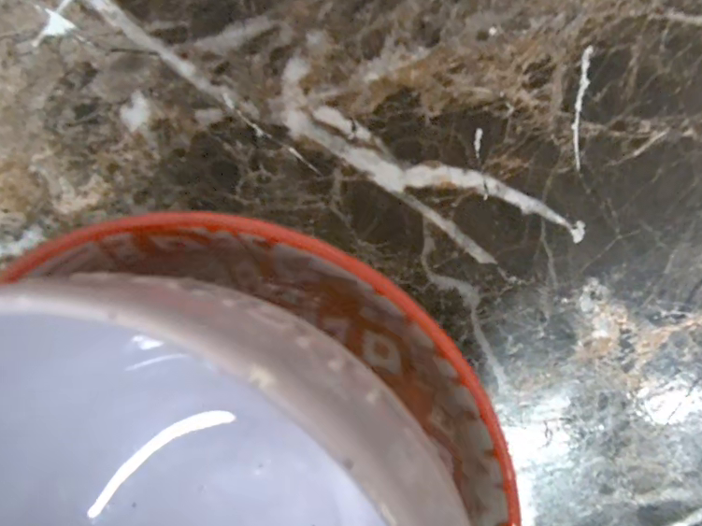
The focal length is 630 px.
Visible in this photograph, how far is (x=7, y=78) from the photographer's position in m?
0.181

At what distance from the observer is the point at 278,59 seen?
0.543 feet

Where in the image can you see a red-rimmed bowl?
[405, 313]

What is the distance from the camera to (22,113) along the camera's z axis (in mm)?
182

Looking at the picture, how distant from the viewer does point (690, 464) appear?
160mm

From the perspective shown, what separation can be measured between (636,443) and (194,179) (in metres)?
0.136

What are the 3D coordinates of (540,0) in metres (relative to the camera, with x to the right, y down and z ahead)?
(0.047, -0.060, 0.149)

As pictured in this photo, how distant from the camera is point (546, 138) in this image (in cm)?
15.4

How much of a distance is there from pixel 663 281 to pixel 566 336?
0.095ft

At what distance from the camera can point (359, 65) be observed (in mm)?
161

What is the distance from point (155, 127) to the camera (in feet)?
0.575

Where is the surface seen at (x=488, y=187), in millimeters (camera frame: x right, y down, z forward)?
(37, -18, 159)

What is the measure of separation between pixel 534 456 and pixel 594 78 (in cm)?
9.7

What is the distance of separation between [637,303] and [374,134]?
0.081m

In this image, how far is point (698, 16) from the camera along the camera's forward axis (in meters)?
0.141
